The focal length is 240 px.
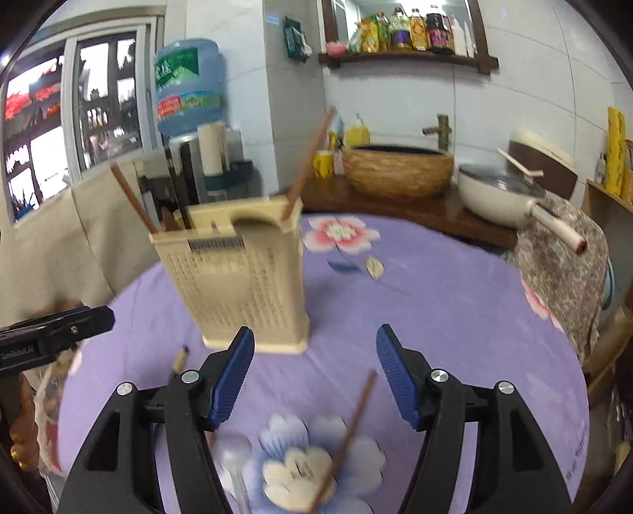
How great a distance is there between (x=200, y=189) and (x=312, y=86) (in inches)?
25.75

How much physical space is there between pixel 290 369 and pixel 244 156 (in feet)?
2.81

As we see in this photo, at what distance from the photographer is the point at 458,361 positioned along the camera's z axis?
0.726ft

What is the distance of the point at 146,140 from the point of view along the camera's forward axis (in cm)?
75.4

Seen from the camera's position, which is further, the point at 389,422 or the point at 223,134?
the point at 223,134

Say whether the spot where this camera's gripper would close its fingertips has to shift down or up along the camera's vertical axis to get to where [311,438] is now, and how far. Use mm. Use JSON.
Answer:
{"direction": "down", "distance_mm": 118}

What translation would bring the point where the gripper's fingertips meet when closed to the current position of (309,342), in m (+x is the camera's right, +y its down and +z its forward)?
(-0.009, 0.053, 0.149)

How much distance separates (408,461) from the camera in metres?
0.14

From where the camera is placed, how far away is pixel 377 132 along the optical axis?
0.93m

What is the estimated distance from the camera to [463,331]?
0.833 ft

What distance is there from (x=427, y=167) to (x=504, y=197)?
0.751 feet

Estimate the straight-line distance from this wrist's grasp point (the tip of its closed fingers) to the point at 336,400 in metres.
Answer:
0.13

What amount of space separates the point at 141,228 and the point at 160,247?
2.928 ft

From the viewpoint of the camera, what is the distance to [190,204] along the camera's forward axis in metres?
0.71

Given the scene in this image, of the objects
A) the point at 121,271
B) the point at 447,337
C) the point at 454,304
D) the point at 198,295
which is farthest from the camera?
the point at 121,271

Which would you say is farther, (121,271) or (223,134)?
(121,271)

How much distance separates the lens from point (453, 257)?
0.39m

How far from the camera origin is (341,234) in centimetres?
50.2

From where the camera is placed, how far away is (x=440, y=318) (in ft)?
0.92

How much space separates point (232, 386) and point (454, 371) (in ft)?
0.76

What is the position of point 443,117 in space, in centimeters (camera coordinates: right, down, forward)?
(47.7, -55.7, 69.1)

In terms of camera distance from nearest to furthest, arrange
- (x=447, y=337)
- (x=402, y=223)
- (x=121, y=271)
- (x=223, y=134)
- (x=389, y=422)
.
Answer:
(x=389, y=422) < (x=447, y=337) < (x=402, y=223) < (x=223, y=134) < (x=121, y=271)

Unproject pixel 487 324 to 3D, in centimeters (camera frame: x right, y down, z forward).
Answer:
(22.2, 7.5, 25.1)

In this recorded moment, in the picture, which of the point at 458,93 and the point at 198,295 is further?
the point at 458,93

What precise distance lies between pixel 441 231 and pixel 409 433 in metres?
0.53

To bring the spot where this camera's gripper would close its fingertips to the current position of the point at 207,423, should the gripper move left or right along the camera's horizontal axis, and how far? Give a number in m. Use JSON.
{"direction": "left", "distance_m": 0.035}

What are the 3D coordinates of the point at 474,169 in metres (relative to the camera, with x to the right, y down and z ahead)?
(0.449, -0.276, 0.542)
